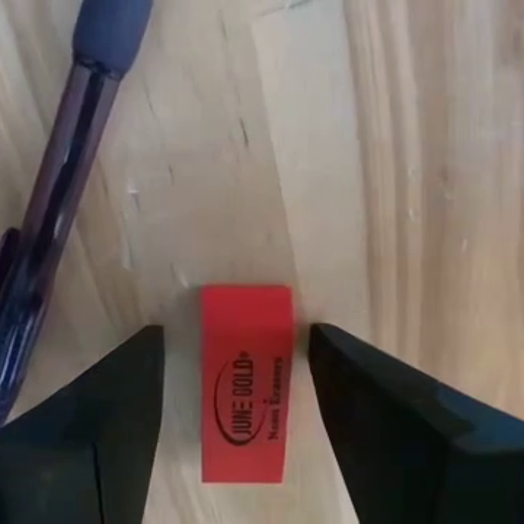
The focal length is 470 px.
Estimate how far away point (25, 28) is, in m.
0.083
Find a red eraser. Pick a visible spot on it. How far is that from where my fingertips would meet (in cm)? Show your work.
Where the fingertips would meet: pixel (247, 344), depth ≈ 10.9 cm
Red eraser: pixel (248, 325), depth ≈ 9.9 cm
Forward = object depth - fingertip depth = 9.9 - 10.9 = -1.0 cm
Right of the fingertips ≈ -0.1 cm
Down from the fingertips ≈ -0.6 cm
Distance = sqrt(forward^2 + right^2 + down^2) = sqrt((-1.0)^2 + (-0.1)^2 + (-0.6)^2) = 1.2 cm
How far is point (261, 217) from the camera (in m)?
0.095
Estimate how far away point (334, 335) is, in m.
0.099
